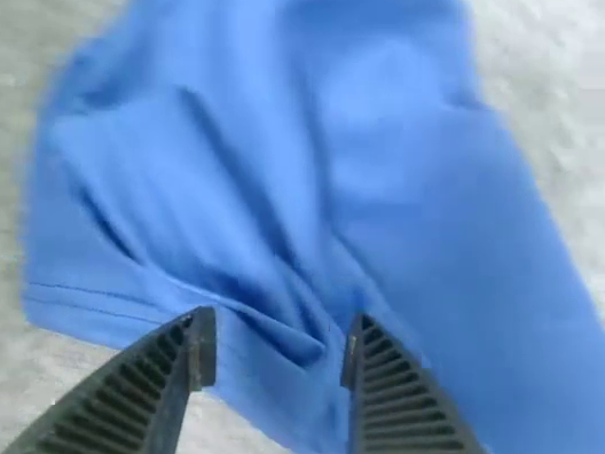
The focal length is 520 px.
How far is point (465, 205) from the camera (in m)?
0.18
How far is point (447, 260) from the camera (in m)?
0.19
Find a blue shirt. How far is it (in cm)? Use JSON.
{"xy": [272, 170], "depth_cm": 16.3}
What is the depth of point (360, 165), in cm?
17.3
